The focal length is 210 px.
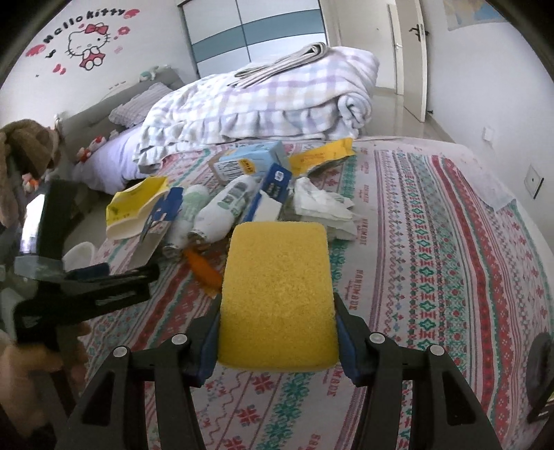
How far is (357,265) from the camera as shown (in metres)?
0.185

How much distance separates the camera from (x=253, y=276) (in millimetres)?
109

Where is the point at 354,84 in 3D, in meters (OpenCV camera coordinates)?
(0.123, -0.258, 0.259)

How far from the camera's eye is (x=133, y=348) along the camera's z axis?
0.155 meters

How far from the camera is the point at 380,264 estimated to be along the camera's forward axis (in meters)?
0.181

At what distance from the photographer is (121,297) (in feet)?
0.403

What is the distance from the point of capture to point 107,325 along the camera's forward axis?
0.570 ft

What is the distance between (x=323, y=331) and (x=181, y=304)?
0.150m

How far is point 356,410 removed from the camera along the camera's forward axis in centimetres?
10.4

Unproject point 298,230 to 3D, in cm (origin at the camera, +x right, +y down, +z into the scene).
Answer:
(1.1, -0.7, 12.4)

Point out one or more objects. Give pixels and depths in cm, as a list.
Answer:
- yellow sponge (277, 294): 10.3 cm

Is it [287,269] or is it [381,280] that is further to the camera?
[381,280]

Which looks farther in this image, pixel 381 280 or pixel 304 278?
pixel 381 280

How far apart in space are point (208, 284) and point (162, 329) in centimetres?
6.7

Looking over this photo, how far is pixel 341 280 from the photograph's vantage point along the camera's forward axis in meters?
0.178

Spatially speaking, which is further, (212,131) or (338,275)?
(212,131)

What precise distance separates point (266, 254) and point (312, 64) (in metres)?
0.379

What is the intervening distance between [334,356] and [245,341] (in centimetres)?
4.2
